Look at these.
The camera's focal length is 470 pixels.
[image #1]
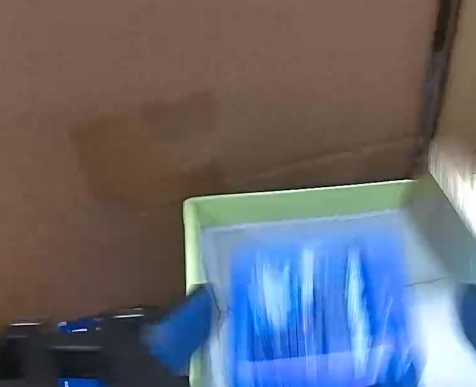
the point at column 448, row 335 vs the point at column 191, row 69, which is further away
The point at column 448, row 335

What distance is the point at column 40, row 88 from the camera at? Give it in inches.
7.5 in

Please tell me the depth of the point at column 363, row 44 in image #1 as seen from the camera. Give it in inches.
9.2 in

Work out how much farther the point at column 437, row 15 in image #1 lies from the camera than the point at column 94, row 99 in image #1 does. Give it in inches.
1.3 in

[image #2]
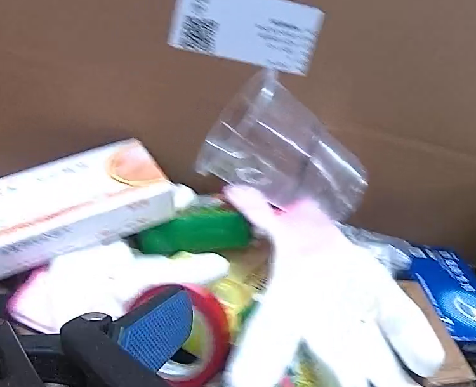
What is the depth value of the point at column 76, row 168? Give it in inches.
9.9 in

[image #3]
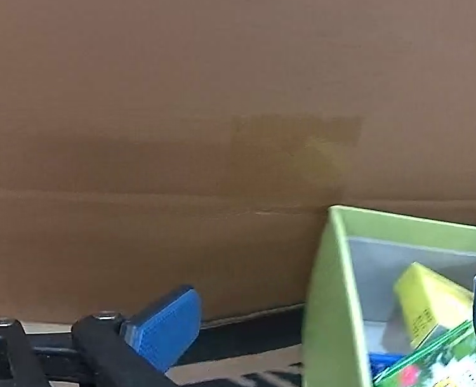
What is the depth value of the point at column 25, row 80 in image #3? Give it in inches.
8.8 in

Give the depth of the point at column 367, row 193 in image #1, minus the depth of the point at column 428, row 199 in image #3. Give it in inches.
-2.2 in

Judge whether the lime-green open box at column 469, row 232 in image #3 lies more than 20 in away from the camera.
No

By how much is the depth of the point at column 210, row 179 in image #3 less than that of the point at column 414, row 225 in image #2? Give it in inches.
1.8 in

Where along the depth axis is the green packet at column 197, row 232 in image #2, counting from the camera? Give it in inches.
9.5 in

